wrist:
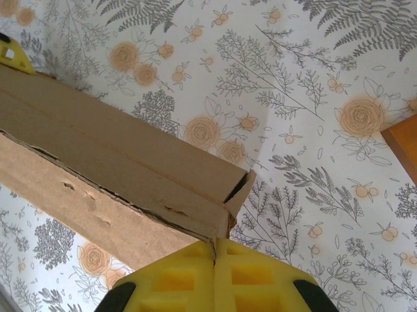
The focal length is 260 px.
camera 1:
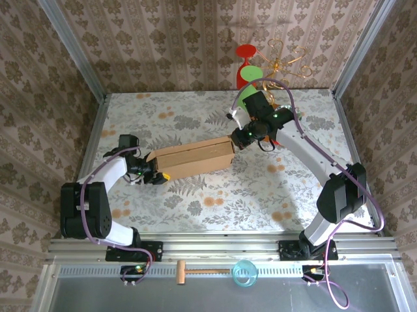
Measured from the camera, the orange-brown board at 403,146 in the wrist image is nine inches away.
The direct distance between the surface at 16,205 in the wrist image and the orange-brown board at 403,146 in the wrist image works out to eighteen inches.
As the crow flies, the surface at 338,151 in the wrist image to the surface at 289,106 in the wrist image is three inches.
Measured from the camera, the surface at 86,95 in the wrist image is thirteen inches away.
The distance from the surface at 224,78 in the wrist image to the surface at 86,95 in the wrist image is seven inches.
